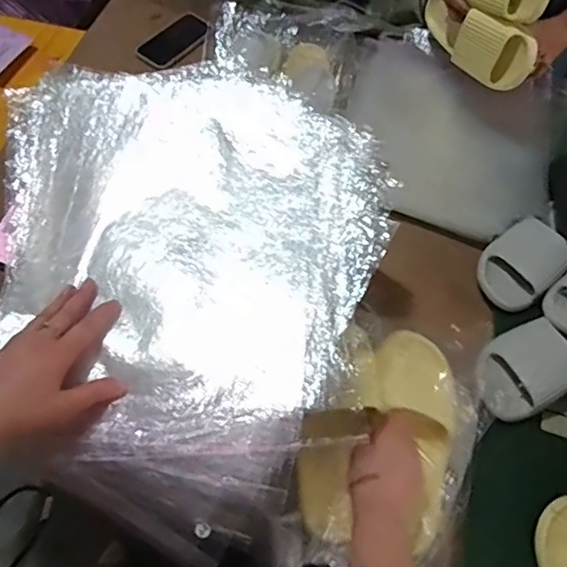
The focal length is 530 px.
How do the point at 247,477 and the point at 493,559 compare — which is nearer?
the point at 247,477

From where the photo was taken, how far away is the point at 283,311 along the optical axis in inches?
21.23

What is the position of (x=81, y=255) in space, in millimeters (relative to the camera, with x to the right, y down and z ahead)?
(-220, -31, 576)

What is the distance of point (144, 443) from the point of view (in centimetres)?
48.6

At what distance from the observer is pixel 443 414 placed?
65.1 cm

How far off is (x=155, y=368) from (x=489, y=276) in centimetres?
56.8

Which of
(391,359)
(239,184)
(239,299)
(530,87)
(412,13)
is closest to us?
(239,299)

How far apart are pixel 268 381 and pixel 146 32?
0.901 metres

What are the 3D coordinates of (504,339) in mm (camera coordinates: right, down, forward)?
(331, 84, 797)

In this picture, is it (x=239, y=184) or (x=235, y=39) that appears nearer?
(x=239, y=184)

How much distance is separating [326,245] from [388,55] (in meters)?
0.669

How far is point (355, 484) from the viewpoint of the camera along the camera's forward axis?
0.562m

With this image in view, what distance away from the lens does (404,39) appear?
1071 millimetres

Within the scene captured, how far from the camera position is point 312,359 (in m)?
0.513

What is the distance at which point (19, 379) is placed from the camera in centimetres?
46.8

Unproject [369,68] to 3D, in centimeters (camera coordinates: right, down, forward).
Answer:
(17.6, -44.1, 106.9)

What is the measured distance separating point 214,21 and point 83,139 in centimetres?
46.1

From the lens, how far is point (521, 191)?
0.936 m

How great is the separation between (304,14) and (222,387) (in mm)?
822

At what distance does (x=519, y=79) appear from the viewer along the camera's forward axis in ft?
2.875

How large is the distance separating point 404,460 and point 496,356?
269 mm

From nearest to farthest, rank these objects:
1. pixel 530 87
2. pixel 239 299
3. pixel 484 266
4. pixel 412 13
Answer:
pixel 239 299 < pixel 484 266 < pixel 530 87 < pixel 412 13

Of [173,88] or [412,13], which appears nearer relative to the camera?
[173,88]
